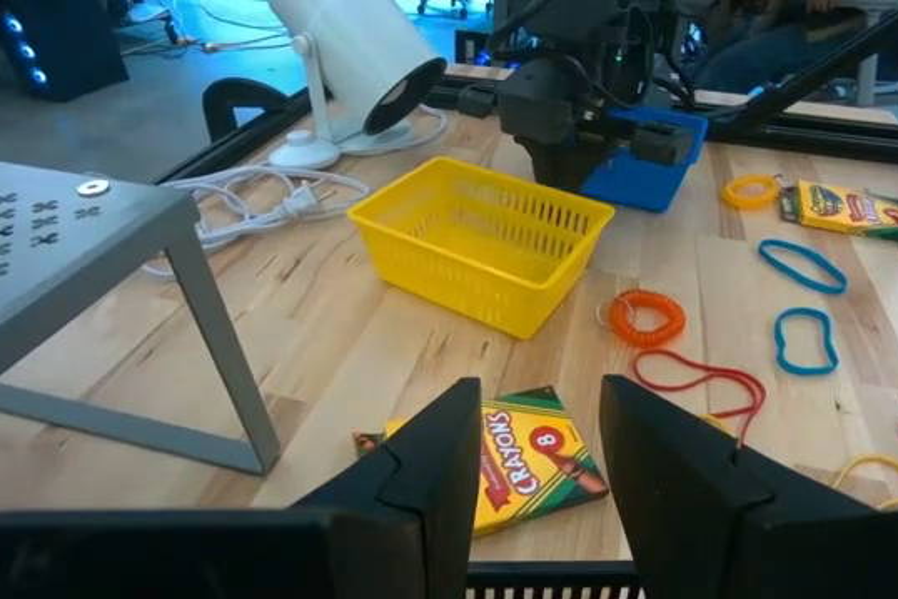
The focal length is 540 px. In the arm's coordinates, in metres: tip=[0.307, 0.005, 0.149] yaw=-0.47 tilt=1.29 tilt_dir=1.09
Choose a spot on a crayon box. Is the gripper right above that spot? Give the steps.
Crayon box: pixel (521, 464)
Going straight down, the gripper lands: below the image
Gap right in the image ≈ 0.006 m
Gap up in the image ≈ 0.092 m
Image right, in the arm's axes = (cos(yaw), sin(yaw)) = (cos(-0.47), sin(-0.47)) = (0.892, -0.453)
Image up, in the arm's axes = (-sin(yaw), cos(yaw)) = (0.453, 0.892)
Move = gap right × image right + gap up × image up = 0.006 × (0.892, -0.453) + 0.092 × (0.453, 0.892) = (0.047, 0.079) m
New position = tip + move = (0.307, 0.005) + (0.047, 0.079) = (0.354, 0.084) m
Length of the move = √(0.047² + 0.079²) = 0.092 m
Lined up (within 0.02 m)? 0.092 ≥ 0.02, so no
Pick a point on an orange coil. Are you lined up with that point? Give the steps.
Orange coil: pixel (648, 314)
Going straight down, the gripper lands: below the image
Gap right in the image ≈ 0.099 m
Gap up in the image ≈ 0.224 m
Image right, in the arm's axes = (cos(yaw), sin(yaw)) = (cos(-0.47), sin(-0.47)) = (0.892, -0.453)
Image up, in the arm's axes = (-sin(yaw), cos(yaw)) = (0.453, 0.892)
Move = gap right × image right + gap up × image up = 0.099 × (0.892, -0.453) + 0.224 × (0.453, 0.892) = (0.190, 0.155) m
New position = tip + move = (0.307, 0.005) + (0.190, 0.155) = (0.497, 0.160) m
Length of the move = √(0.190² + 0.155²) = 0.245 m
Lined up (within 0.02 m)? 0.245 ≥ 0.02, so no
